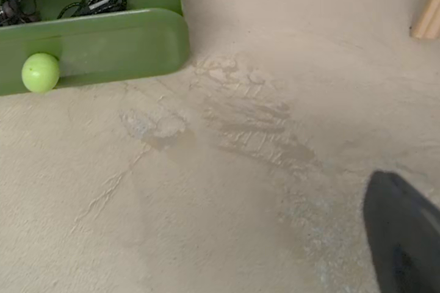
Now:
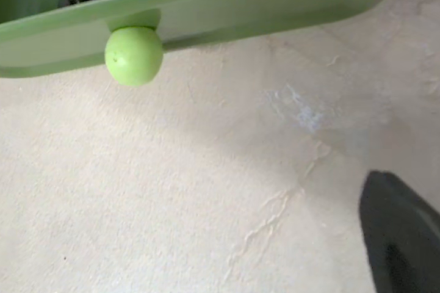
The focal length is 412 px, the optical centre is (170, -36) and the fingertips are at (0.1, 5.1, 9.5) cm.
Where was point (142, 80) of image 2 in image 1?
[45, 91]
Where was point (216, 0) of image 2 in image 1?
[98, 37]
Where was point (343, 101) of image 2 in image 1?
[162, 120]
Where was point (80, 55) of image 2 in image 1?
out of view
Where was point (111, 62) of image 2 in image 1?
[28, 73]
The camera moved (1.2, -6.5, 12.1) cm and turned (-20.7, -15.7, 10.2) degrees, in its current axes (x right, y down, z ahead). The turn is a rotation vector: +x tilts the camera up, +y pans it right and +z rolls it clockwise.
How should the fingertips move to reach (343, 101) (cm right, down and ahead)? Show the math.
In image 1: (162, 120)
Lens distortion: small
Without the rotation = (162, 120) rotated by (20.7, 15.7, -10.2) degrees = (289, -44)
Parallax in y = -44 - 101 = -145 px
Pixels from centre = -44 - (-36) = -8 px
Depth = (focal length * move down - pixels from centre * move ahead) / parallax = (412 * (-6.5) - (-8) * 12.1) / (-145) = (-2678 - (-96.8)) / (-145) = -2581.2 / (-145) = 17.8 cm
Right of the camera ≈ 7.5 cm
Down from the camera ≈ 5.5 cm
From the fingertips = (right, down, depth) - fingertips = (7.5, 5.5, 17.8) - (0.1, 5.1, 9.5) = (7.4, 0.4, 8.3) cm
Would the fingertips close on that exact spot? no
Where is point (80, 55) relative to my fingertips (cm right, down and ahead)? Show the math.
In image 1: out of view, so can't triangulate
Depth ≈ 20.0 cm
Right of the camera ≈ -4.3 cm
Down from the camera ≈ 4.1 cm
From the fingertips = (right, down, depth) - fingertips = (-4.3, 4.1, 20.0) - (0.1, 5.1, 9.5) = (-4.4, -1.0, 10.5) cm
Would the fingertips close on that exact spot? no
